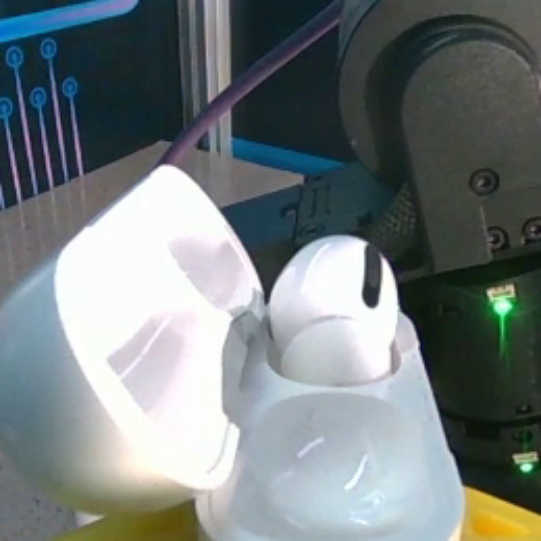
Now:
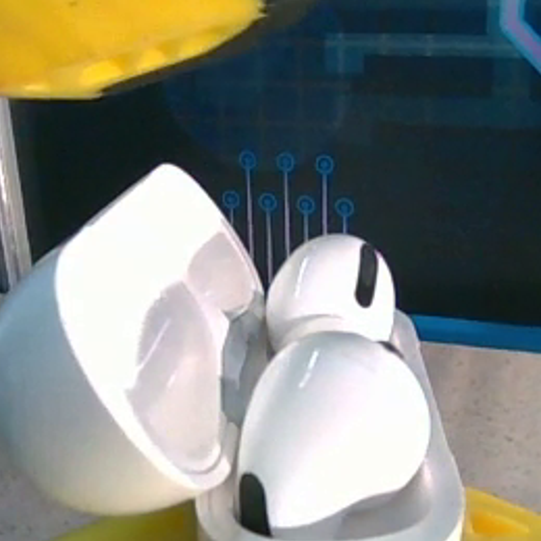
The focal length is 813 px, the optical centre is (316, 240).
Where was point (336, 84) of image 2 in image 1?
out of view
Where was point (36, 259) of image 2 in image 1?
[236, 122]
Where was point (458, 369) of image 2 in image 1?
out of view
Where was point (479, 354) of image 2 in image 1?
out of view
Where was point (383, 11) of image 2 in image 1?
out of view
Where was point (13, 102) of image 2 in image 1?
out of view
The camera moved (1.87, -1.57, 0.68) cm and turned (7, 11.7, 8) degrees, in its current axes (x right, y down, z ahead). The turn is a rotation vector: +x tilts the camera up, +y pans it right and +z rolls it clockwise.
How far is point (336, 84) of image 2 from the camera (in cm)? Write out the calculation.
Match in image 1: out of view, so can't triangulate
Estimated depth ≈ 69.1 cm
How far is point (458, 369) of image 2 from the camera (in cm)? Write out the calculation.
Match in image 1: out of view, so can't triangulate
Estimated depth ≈ 62.4 cm
